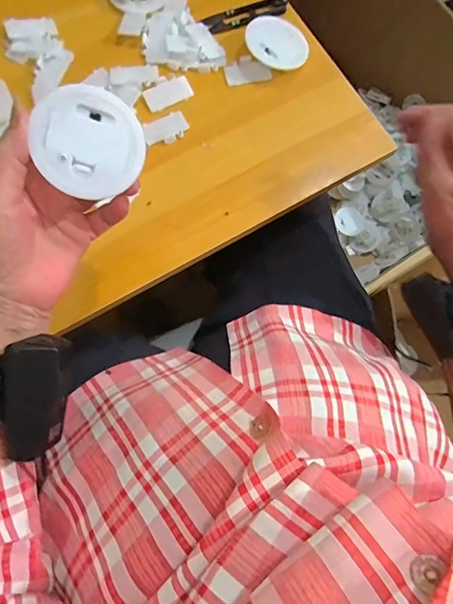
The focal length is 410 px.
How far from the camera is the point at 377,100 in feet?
2.992

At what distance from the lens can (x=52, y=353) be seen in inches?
8.99

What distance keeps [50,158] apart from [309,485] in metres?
0.233

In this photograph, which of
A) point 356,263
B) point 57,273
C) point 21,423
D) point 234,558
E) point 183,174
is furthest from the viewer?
point 356,263

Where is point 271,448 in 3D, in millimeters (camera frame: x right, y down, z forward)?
(24, 78, 220)

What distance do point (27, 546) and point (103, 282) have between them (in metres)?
0.207

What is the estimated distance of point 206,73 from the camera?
1.380ft

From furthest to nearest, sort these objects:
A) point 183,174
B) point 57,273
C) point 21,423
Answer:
point 183,174, point 57,273, point 21,423

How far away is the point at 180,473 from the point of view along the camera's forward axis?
0.804 feet

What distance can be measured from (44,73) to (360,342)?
40.5 cm

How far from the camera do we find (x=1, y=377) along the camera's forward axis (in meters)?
0.228

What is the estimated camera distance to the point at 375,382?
11.48 inches

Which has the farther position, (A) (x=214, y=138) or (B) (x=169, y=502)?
(A) (x=214, y=138)

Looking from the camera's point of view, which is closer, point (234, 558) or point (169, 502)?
point (234, 558)

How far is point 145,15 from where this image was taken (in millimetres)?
428

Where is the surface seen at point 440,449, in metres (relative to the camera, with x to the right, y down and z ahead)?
(0.150, 0.104, 0.288)

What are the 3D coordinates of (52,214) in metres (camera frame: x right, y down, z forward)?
(-0.118, -0.060, 0.280)

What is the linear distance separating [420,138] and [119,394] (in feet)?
1.035

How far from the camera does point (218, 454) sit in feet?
0.810

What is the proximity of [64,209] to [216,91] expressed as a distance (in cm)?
22.5

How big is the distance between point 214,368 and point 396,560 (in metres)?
0.173

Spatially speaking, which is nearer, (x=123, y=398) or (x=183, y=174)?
(x=123, y=398)

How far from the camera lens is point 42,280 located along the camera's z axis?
0.267 m
